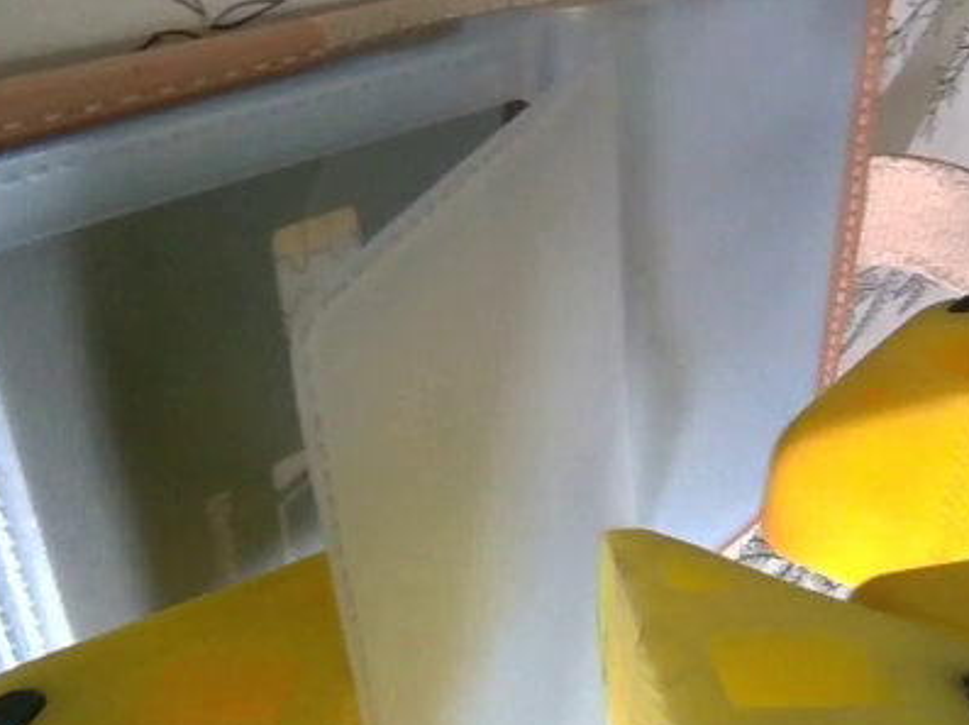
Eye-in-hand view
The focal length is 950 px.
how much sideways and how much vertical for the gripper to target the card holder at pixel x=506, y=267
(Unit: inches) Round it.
That's 0 inches right and 1 inch up.

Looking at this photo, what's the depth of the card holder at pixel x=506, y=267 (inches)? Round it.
Close to 4 inches.

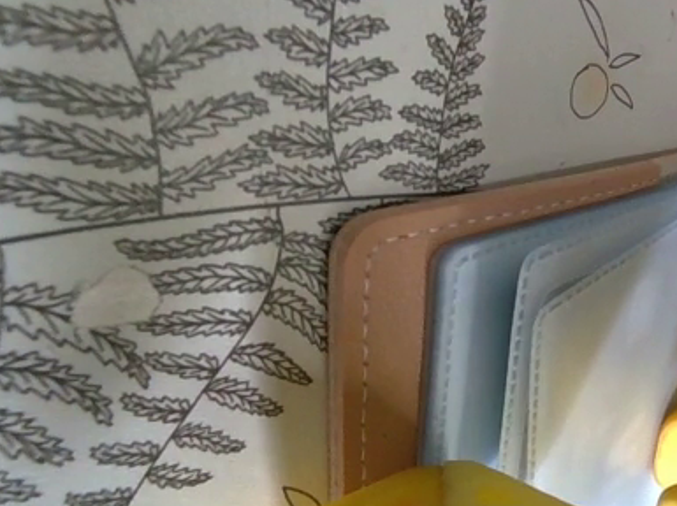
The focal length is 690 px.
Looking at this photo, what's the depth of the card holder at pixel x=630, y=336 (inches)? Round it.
Close to 4 inches.

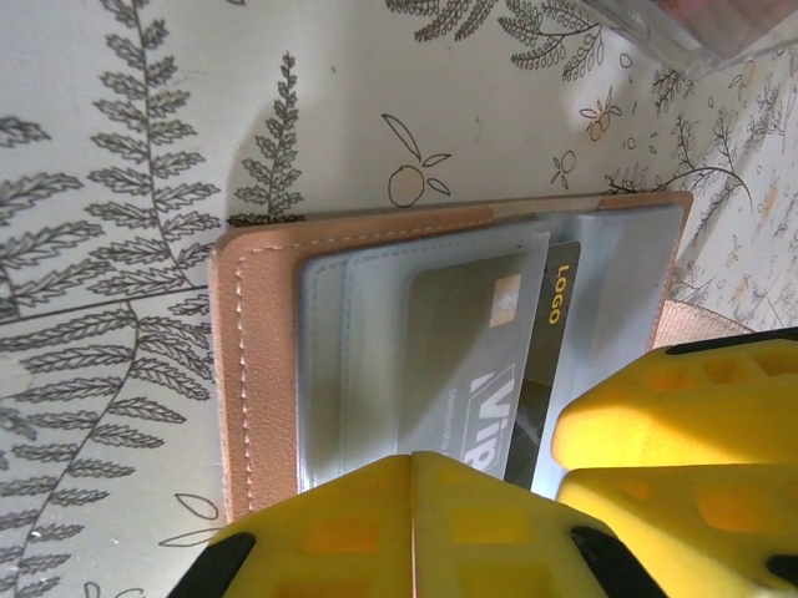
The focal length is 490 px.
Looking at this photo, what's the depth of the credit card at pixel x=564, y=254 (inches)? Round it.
Close to 5 inches.

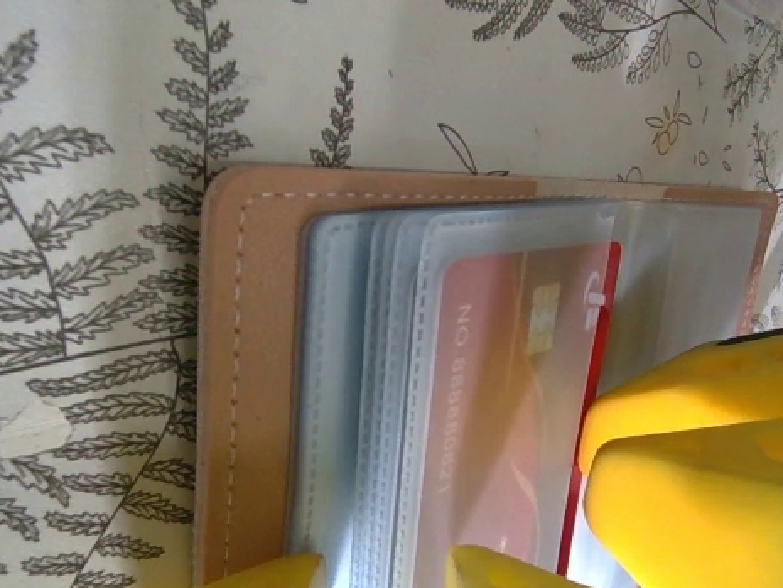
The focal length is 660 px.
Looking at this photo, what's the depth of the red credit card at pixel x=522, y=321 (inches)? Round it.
Close to 4 inches.

